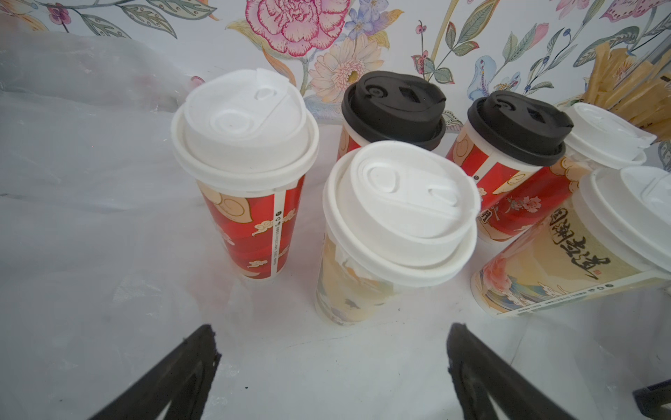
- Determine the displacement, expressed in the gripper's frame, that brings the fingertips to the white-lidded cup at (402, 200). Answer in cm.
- Move the gripper 3.5 cm to the right, 3.7 cm up and 4.4 cm forward.
